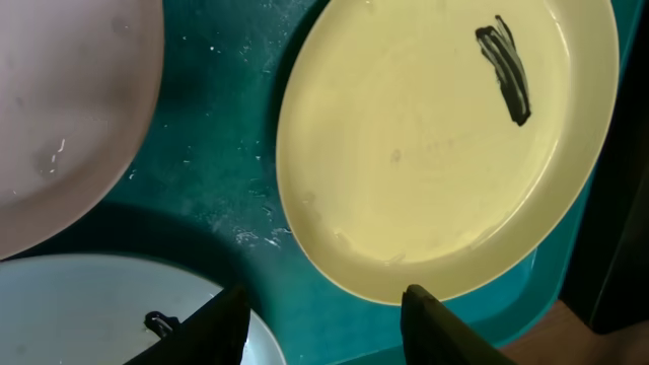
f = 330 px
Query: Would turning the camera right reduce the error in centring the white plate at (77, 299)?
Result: No.
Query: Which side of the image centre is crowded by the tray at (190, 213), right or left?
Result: Left.
